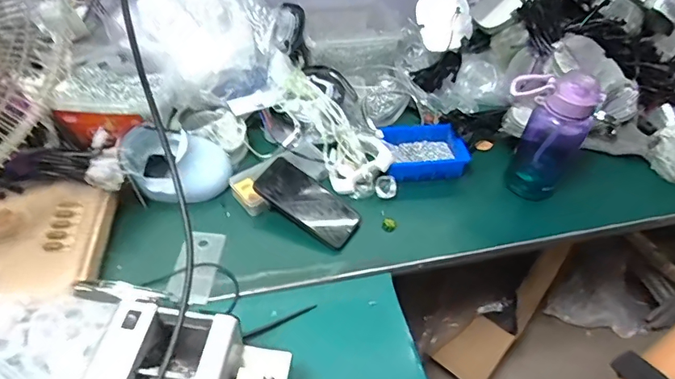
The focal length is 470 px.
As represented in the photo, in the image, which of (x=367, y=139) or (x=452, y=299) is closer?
(x=367, y=139)

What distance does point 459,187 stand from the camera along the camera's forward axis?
0.820 meters

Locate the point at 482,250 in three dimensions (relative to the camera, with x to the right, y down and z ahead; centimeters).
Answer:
(22.6, 9.5, 73.1)

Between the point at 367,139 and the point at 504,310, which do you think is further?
the point at 504,310

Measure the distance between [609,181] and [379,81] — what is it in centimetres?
47.6

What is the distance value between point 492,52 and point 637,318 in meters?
1.073

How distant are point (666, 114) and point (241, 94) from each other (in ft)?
2.779

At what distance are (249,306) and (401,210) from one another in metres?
0.286

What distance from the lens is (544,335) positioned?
4.690 feet

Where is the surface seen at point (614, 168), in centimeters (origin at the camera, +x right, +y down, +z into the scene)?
(51.2, -3.8, 86.5)

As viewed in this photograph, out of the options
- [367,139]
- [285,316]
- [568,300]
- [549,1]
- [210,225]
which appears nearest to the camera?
[285,316]

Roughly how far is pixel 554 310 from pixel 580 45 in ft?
2.906

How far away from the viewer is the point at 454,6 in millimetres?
1022

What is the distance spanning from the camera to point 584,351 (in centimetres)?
142.7

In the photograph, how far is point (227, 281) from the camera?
653 mm

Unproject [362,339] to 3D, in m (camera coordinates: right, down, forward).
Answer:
(0.033, 0.203, 0.636)

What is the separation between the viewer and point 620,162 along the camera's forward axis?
0.882 metres

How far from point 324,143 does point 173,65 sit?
0.971 ft

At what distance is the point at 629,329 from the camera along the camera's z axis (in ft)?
4.772

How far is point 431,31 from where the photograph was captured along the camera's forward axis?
103.6 centimetres

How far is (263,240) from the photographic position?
0.721 m

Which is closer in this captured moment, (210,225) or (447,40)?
(210,225)

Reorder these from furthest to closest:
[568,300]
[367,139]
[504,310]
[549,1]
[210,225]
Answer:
[568,300], [504,310], [549,1], [367,139], [210,225]
